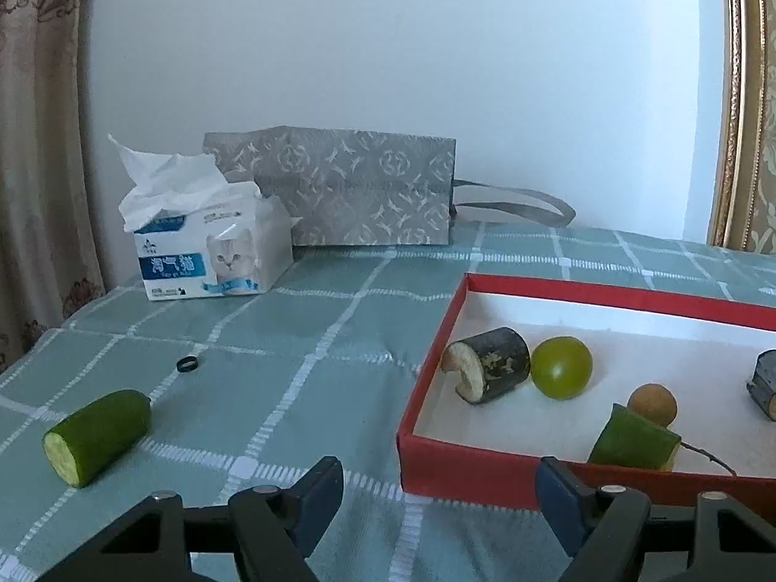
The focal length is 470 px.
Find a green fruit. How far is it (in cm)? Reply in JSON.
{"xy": [562, 368], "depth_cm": 23.9}
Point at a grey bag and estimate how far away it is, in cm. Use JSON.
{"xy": [352, 191], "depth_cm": 47.1}
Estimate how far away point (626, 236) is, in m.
0.57
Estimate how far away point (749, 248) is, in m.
0.65
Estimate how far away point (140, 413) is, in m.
0.22
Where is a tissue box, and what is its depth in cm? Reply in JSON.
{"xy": [210, 253], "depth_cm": 36.1}
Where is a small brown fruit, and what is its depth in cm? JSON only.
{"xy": [652, 404], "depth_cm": 21.8}
